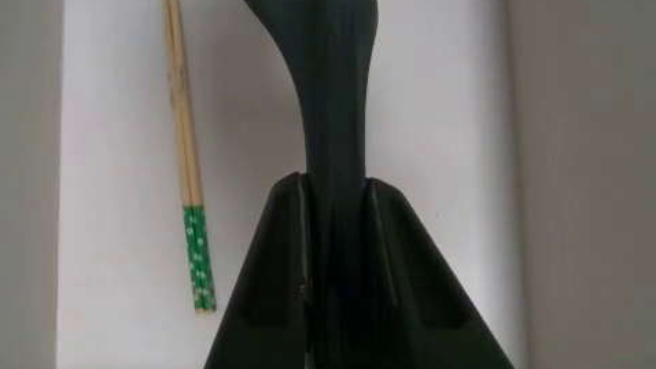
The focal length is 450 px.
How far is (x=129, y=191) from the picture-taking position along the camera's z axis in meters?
0.282

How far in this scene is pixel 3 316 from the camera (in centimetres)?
23.4

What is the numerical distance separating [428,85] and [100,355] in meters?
0.279

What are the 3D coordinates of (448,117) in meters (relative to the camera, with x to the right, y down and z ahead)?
(0.077, -0.043, 0.298)

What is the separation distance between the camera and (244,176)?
28.4 centimetres

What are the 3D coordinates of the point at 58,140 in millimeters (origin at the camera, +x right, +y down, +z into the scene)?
(-176, -29, 282)

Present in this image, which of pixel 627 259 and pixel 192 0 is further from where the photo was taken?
pixel 192 0

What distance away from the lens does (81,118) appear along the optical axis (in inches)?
11.14

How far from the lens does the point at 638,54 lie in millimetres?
172

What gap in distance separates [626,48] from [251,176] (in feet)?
0.655

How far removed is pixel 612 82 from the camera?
18.9 cm

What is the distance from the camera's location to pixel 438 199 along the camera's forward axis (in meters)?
0.299

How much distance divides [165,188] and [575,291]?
23.9 cm

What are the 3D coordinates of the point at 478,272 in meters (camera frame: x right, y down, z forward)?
(0.098, 0.058, 0.297)

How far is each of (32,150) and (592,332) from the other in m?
0.317

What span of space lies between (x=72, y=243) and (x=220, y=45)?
161 millimetres

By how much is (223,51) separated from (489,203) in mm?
196

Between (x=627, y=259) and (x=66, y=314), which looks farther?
(x=66, y=314)

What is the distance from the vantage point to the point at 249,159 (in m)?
0.283

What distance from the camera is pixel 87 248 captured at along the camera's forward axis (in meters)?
0.284

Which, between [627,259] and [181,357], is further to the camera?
[181,357]
